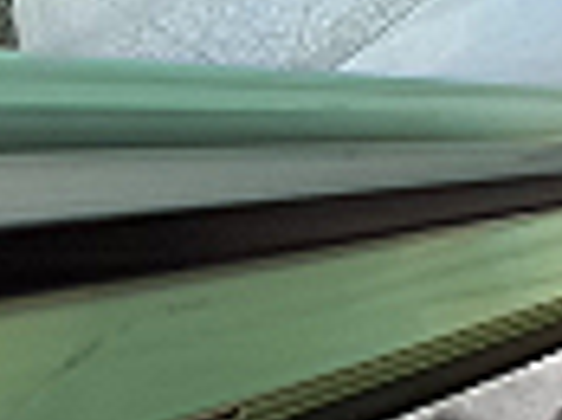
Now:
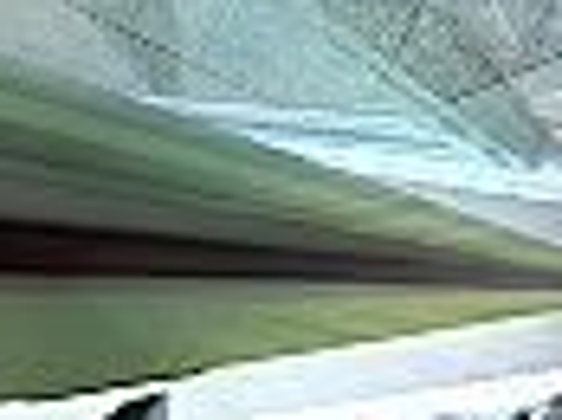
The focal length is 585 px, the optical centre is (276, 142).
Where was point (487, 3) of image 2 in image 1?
out of view
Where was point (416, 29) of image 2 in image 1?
out of view
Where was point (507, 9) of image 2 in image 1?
out of view
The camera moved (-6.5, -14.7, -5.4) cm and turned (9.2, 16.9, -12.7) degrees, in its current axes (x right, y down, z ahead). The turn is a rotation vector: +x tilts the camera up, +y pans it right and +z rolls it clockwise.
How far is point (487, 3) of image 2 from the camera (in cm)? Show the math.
In image 1: out of view, so can't triangulate
Estimated depth ≈ 95.9 cm
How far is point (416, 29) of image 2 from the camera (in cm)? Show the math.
In image 1: out of view, so can't triangulate
Estimated depth ≈ 101.2 cm
